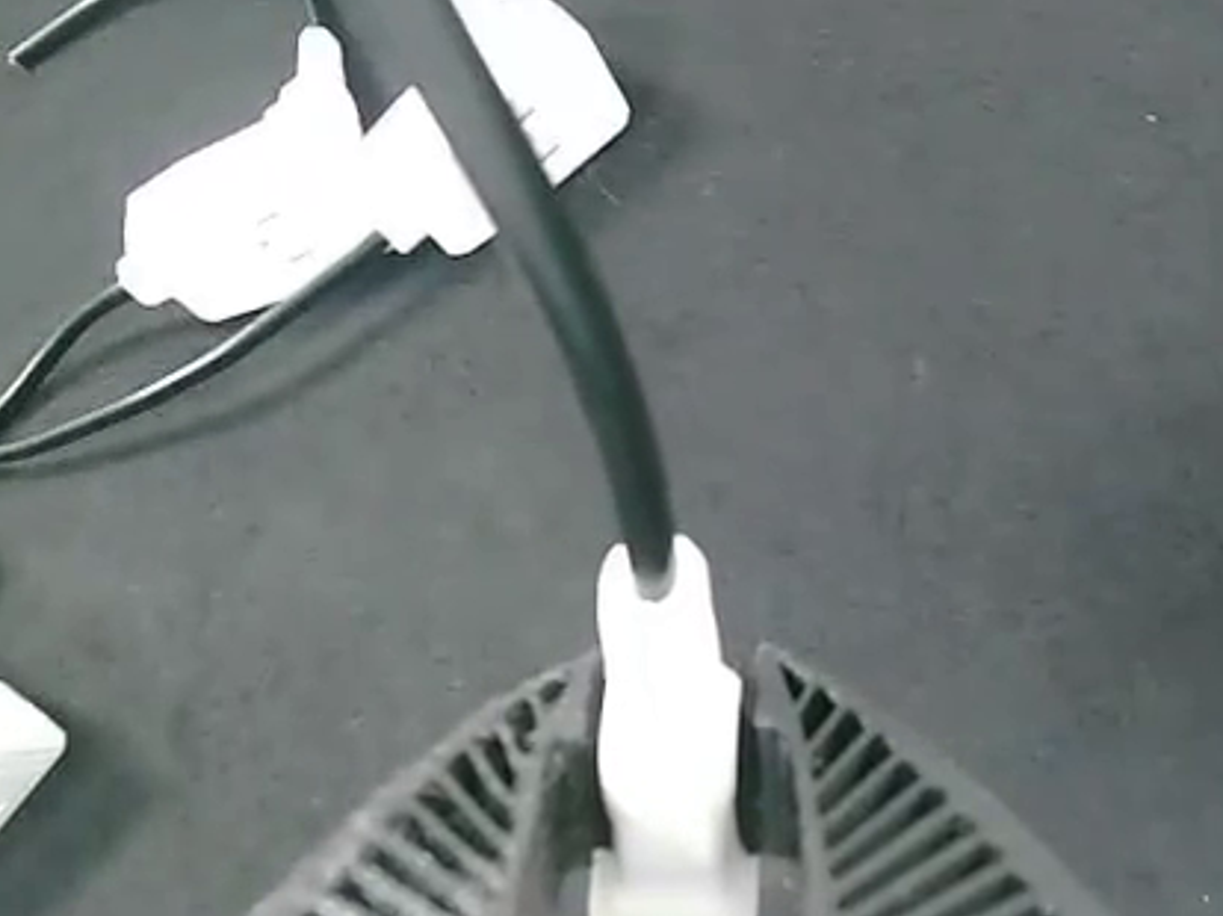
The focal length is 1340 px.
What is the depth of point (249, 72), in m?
0.313
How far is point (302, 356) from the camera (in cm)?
28.0
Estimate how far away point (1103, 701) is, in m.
0.215
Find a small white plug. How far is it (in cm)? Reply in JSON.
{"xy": [663, 778], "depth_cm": 12.3}
